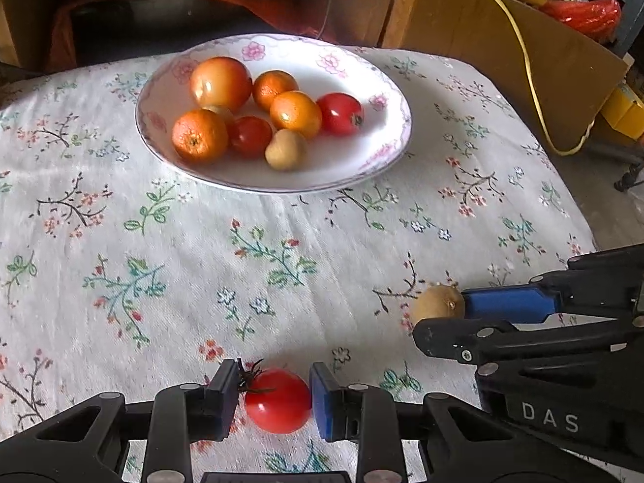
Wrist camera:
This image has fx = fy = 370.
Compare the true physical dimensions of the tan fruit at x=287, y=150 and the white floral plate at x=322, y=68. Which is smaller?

the tan fruit

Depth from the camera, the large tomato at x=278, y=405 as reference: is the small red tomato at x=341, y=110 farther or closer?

farther

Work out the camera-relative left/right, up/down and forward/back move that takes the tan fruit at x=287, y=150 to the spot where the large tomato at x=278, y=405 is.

left 0.5 cm, down 12.6 cm, back 6.3 cm

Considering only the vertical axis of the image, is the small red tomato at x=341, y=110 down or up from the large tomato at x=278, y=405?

up

